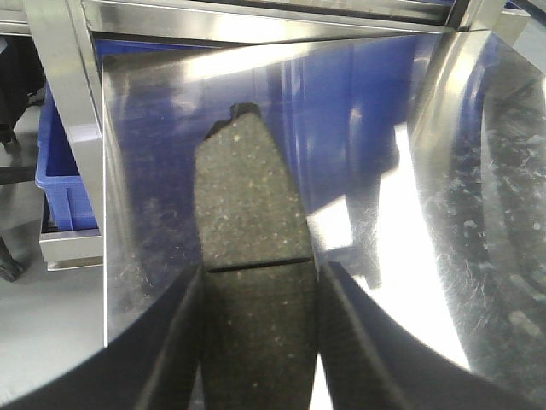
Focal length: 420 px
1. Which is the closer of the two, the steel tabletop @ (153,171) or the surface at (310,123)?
The steel tabletop @ (153,171).
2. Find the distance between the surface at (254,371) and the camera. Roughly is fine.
12 cm.
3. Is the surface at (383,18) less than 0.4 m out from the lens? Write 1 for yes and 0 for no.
0
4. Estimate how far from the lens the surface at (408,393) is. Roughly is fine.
6 cm.
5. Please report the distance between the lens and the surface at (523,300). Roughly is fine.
35 cm.
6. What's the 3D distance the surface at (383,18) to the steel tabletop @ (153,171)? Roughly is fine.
48 cm.
